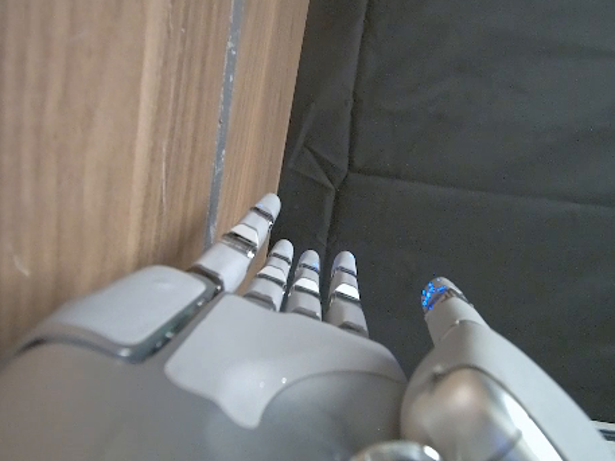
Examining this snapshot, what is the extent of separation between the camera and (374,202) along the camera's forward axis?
1.576ft

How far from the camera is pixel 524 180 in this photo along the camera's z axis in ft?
1.500

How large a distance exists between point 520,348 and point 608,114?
1.236 feet

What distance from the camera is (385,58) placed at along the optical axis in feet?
1.434

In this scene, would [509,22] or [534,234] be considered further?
[534,234]

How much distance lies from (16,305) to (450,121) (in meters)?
0.498

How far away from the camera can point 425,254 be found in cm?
49.2

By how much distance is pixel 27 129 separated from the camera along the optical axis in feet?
0.278

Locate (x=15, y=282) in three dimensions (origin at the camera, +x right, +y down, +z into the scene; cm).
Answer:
(-8.1, 1.4, 8.9)

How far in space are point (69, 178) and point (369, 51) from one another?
436 millimetres

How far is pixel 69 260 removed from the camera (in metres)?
0.105

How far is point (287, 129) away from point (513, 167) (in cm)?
35.6

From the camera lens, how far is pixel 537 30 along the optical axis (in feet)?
1.362

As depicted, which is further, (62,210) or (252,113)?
(252,113)

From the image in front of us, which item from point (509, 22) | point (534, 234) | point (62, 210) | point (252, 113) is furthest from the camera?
point (534, 234)

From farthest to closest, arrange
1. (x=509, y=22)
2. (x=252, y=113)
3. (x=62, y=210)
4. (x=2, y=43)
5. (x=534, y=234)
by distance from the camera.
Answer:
(x=534, y=234), (x=509, y=22), (x=252, y=113), (x=62, y=210), (x=2, y=43)

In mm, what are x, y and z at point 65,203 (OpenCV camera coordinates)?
(-76, -8, 100)

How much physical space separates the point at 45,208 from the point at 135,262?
5.3 centimetres

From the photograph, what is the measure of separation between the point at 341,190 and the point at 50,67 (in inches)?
16.22

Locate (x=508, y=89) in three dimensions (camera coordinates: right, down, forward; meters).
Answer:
(0.299, -0.193, 0.433)

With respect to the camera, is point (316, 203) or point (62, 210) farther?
point (316, 203)

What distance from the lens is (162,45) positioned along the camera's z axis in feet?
0.439

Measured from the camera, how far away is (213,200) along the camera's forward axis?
0.729 ft
